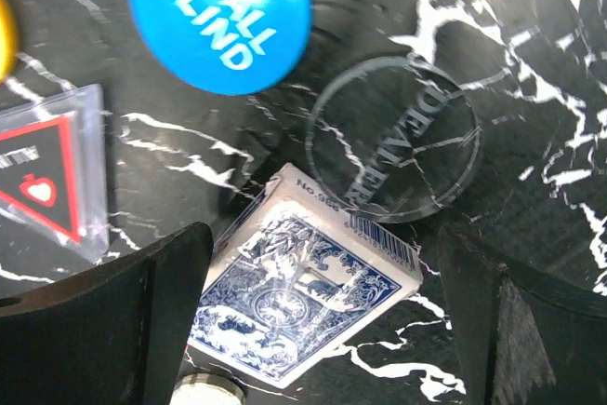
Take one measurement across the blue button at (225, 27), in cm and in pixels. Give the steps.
True span ~ 5.0 cm
Edge pixels: (138, 27), (310, 27)
Span in the image = 310 - 138 = 172 px
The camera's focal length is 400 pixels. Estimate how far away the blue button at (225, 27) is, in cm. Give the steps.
Depth = focal length * true span / span in the image = 400 * 5.0 / 172 = 11.6 cm
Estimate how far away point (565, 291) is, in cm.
8.2
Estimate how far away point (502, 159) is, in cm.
14.3
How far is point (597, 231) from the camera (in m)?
0.16
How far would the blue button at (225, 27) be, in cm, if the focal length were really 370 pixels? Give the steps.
Depth = focal length * true span / span in the image = 370 * 5.0 / 172 = 10.8 cm
